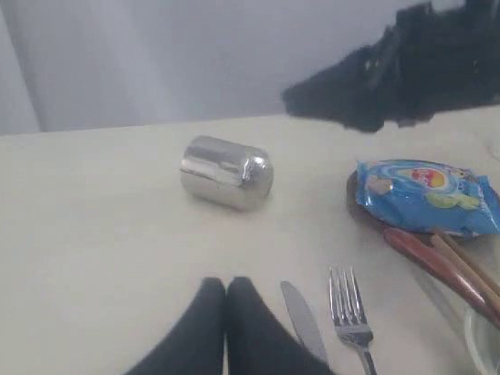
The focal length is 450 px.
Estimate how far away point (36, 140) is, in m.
0.661
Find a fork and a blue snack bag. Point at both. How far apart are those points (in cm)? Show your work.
Fork: pixel (349, 318), depth ≈ 34.7 cm
Blue snack bag: pixel (416, 196), depth ≈ 38.7 cm
Difference across the image ≈ 11.6 cm
Depth difference = 38.7 - 34.7 = 4.0 cm
Straight-line distance = sqrt(difference across the image^2 + depth difference^2) = sqrt(11.6^2 + 4.0^2) = 12.3 cm
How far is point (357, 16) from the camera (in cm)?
76.2
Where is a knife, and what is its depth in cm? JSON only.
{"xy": [302, 318], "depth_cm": 35.2}
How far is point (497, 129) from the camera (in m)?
0.609
